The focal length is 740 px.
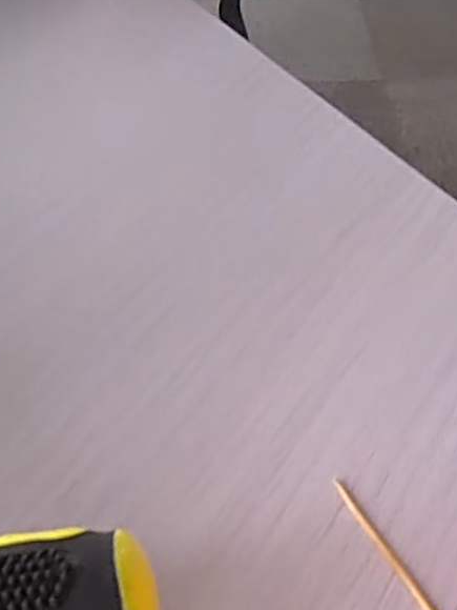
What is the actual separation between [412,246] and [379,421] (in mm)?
73

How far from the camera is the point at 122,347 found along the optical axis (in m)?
0.212

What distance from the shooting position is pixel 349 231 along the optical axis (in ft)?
0.805

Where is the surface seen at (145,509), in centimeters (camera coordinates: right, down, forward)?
(-1.9, 4.7, 17.2)

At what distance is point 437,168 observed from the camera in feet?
4.766

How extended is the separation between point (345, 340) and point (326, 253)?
3.7 cm

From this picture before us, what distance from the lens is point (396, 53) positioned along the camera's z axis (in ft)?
5.891

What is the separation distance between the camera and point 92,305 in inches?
8.87

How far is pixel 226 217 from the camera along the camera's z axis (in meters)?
0.251

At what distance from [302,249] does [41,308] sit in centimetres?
8.3

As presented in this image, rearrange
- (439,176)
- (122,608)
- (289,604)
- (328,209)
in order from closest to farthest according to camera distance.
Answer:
(122,608)
(289,604)
(328,209)
(439,176)

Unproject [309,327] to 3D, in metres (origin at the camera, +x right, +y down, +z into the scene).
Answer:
(0.024, 0.007, 0.216)

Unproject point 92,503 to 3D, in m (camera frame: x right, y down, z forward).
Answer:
(-0.031, 0.045, 0.173)

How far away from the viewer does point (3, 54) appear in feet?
1.267

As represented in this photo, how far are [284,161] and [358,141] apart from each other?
0.103ft

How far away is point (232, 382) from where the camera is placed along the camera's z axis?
202mm

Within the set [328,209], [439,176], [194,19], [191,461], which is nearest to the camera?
[191,461]

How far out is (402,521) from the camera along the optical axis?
0.169 m

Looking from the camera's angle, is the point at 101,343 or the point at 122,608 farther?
the point at 101,343

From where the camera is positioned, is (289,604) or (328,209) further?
(328,209)

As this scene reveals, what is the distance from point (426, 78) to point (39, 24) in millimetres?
1486
